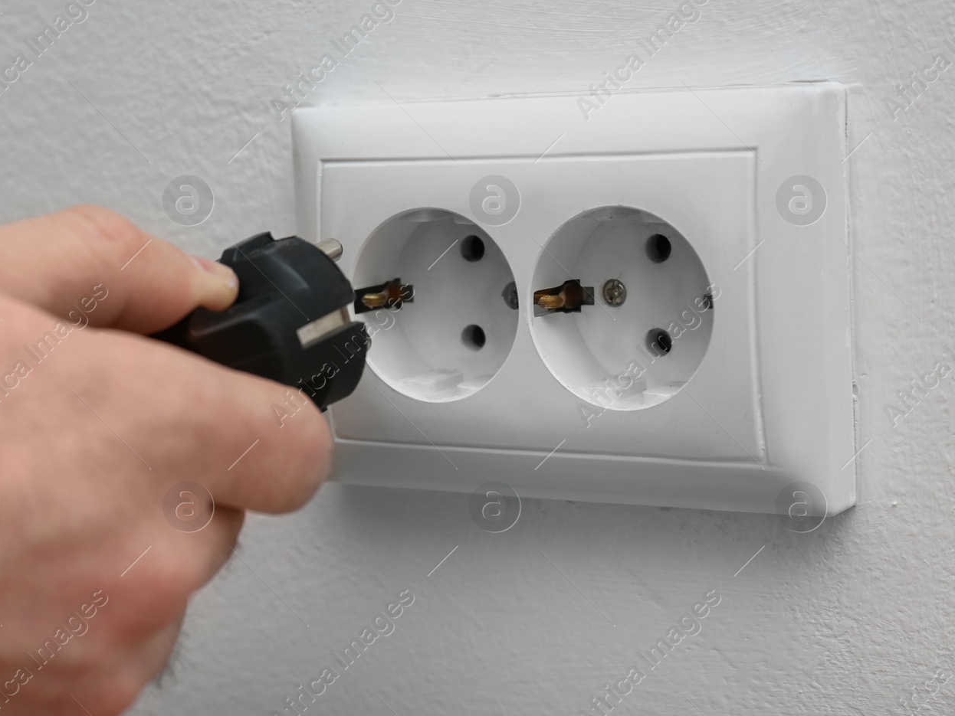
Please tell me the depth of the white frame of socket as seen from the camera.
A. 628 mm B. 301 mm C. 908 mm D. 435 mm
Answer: B. 301 mm
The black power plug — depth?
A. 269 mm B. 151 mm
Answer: A. 269 mm
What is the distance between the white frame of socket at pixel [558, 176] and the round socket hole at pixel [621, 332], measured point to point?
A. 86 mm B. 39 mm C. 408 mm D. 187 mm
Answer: B. 39 mm
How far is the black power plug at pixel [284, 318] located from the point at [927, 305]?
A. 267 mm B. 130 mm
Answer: B. 130 mm
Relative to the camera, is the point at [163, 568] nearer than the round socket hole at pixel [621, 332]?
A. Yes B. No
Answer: A. Yes
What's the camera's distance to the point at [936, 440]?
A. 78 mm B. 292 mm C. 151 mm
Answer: B. 292 mm
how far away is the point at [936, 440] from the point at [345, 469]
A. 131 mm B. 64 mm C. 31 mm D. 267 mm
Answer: A. 131 mm
